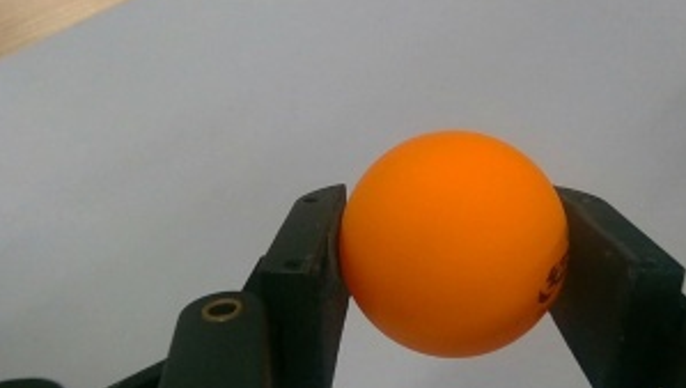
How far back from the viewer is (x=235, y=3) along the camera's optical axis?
341 millimetres

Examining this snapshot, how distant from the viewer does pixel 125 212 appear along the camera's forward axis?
0.855 ft

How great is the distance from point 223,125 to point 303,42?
3.14 inches

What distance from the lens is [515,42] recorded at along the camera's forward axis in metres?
0.34

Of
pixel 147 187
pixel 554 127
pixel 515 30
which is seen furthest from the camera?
pixel 515 30

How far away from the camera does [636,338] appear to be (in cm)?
6.8

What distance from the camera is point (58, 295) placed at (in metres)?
0.24

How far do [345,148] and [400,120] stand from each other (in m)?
0.04

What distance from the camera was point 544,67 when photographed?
326mm

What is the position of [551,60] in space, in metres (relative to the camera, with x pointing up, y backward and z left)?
(0.090, -0.329, -0.142)

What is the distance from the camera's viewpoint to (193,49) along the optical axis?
1.044 ft

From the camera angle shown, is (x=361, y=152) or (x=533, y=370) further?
(x=361, y=152)

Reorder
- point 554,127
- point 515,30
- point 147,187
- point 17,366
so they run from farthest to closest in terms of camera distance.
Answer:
point 515,30 → point 554,127 → point 147,187 → point 17,366

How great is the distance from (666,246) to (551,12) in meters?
0.19

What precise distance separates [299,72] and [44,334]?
0.19 metres

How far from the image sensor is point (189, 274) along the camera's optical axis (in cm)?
24.5

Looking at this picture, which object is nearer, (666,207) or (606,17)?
(666,207)

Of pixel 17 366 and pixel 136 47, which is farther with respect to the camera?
pixel 136 47

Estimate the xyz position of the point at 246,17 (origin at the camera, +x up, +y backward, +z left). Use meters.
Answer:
(0.113, -0.335, 0.061)

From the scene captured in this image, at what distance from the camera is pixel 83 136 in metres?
0.28

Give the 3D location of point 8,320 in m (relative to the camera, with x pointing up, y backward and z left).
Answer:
(-0.056, -0.232, 0.147)

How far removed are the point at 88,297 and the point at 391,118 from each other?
18.2 cm

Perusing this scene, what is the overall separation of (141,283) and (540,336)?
19.3cm
